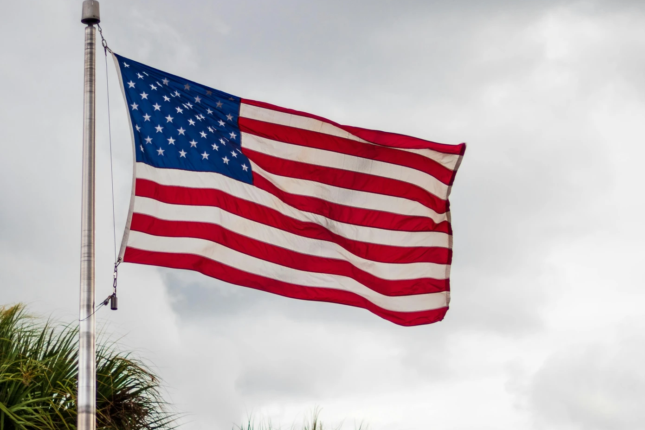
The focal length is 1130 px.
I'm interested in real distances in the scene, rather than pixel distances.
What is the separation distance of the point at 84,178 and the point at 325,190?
11.8 feet

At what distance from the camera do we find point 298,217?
13.3m

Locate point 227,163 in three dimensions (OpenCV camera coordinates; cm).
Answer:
(-107, -57, 1269)

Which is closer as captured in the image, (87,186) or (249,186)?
(87,186)

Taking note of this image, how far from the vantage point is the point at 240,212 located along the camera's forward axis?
12711mm

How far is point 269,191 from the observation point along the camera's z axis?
13096mm

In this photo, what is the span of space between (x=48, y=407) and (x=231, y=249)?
2.87 m

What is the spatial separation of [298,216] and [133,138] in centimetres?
242

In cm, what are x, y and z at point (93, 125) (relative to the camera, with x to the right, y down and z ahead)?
(-227, -89, 1114)

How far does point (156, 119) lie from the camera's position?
39.6 feet

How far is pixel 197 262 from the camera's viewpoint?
1208cm

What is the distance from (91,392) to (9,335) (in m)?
4.03

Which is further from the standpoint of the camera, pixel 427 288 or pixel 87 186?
pixel 427 288

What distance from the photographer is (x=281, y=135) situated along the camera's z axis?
1332cm

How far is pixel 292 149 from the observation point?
13.4 meters

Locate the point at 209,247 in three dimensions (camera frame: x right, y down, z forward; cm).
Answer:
(-122, 36, 1219)

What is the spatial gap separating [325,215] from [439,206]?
157 centimetres

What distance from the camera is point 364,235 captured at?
13795 mm

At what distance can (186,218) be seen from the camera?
12047 mm

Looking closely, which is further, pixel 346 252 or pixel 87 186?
pixel 346 252

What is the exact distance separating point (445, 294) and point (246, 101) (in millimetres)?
3512
